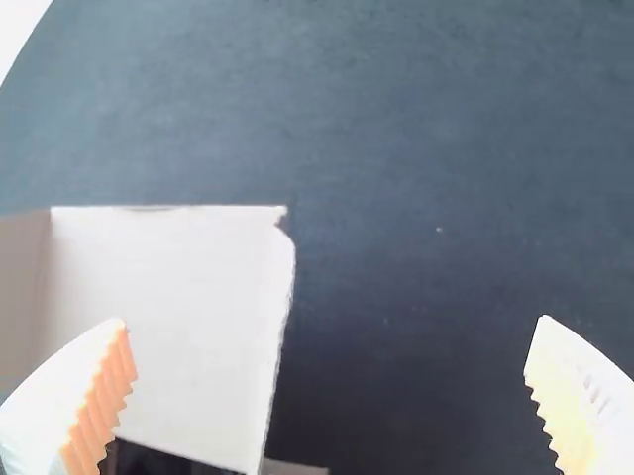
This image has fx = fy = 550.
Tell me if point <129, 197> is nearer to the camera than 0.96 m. Yes.
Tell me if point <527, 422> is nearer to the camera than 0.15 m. No.
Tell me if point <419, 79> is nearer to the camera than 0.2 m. No.
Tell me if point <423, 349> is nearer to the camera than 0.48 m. Yes.
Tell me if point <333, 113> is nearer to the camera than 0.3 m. No.
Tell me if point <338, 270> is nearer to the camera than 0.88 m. Yes.
